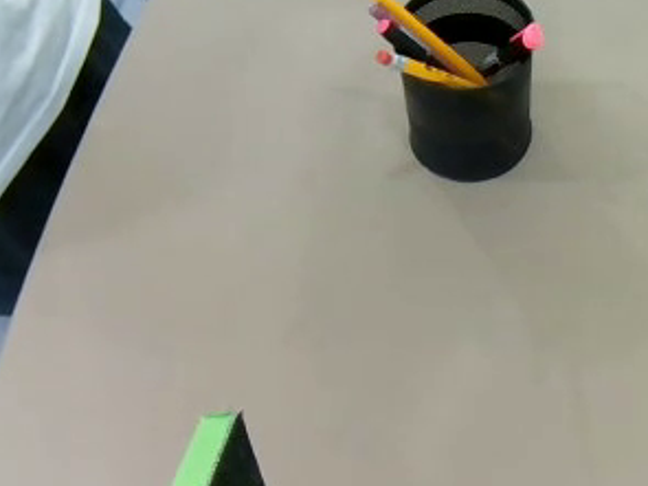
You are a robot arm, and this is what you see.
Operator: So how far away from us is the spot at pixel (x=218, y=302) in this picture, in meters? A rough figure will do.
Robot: It's roughly 0.50 m from the lens.
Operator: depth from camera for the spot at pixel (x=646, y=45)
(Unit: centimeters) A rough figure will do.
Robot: Roughly 53 cm from the viewpoint.
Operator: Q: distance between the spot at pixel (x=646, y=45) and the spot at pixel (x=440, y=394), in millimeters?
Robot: I get 292 mm.
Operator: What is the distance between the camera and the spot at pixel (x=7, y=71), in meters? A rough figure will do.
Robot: It's 0.67 m away.
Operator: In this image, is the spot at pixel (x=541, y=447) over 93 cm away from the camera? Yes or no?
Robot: no
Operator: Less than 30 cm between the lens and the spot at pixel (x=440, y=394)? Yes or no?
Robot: no
